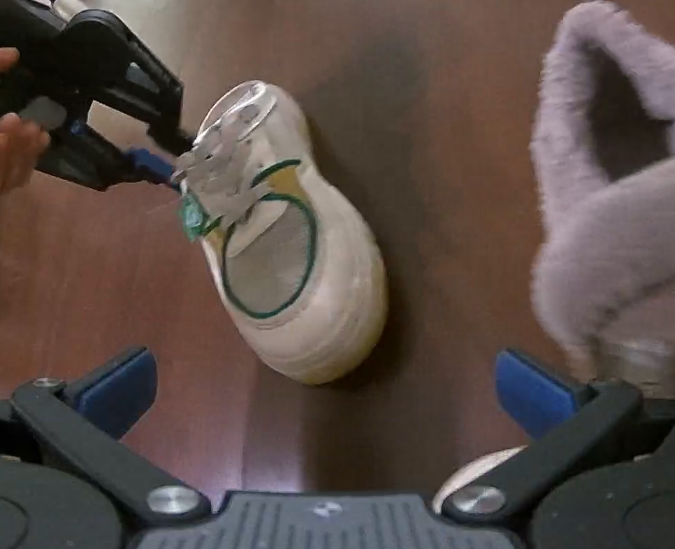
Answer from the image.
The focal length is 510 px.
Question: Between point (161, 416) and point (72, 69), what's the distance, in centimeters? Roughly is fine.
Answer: 24cm

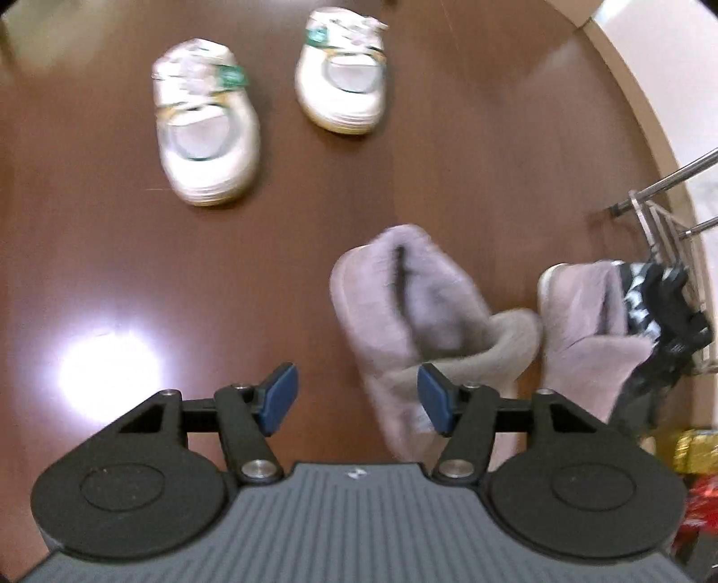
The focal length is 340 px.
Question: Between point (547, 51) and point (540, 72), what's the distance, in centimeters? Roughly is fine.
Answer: 16cm

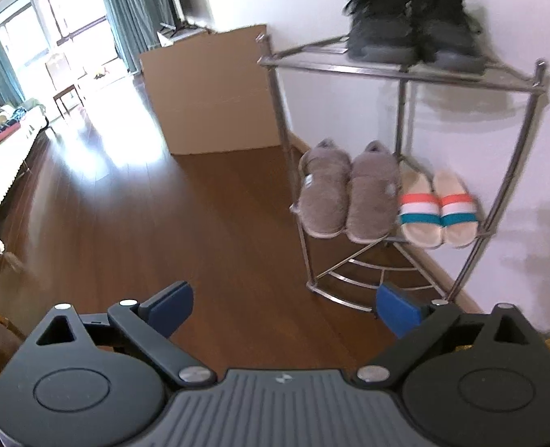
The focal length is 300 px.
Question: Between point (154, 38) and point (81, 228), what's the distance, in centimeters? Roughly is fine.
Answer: 296cm

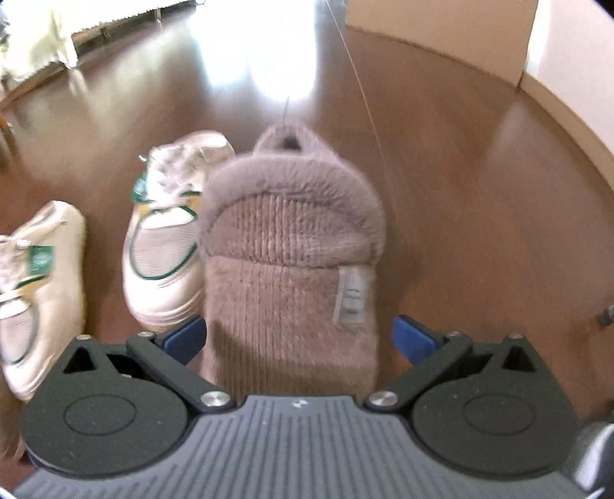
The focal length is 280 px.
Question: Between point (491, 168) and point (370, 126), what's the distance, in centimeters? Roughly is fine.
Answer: 22cm

